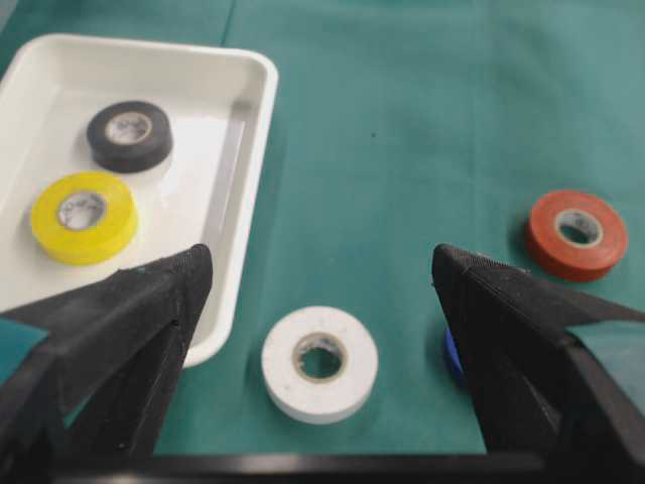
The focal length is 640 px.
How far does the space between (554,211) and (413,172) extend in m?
0.12

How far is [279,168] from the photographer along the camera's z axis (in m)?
0.53

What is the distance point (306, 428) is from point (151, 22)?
1.405 feet

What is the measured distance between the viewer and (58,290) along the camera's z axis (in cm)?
46.0

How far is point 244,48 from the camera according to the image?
2.007 feet

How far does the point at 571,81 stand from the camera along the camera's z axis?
608mm

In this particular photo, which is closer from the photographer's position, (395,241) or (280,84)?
(395,241)

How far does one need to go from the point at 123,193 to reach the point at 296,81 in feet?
0.66

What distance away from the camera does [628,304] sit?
47.3 centimetres

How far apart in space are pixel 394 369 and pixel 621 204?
24.7 centimetres

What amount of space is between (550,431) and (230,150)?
45.1cm

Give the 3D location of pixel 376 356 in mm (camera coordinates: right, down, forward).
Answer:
(42, 79, 423)

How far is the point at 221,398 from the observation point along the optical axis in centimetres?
42.0

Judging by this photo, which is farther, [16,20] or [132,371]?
[16,20]

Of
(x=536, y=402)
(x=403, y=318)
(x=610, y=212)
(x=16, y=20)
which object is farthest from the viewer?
(x=16, y=20)

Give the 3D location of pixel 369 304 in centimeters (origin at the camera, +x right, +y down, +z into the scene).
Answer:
(4.1, 4.8, 46.5)

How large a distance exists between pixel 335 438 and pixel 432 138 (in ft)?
0.91

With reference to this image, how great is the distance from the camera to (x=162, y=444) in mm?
402

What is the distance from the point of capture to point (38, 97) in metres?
0.55

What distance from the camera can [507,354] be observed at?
4.51 inches

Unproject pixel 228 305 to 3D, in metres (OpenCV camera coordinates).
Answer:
(-0.055, 0.044, 0.416)

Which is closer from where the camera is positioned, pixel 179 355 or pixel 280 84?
pixel 179 355

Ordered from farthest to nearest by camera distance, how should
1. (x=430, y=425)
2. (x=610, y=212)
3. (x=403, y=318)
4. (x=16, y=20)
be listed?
(x=16, y=20), (x=610, y=212), (x=403, y=318), (x=430, y=425)
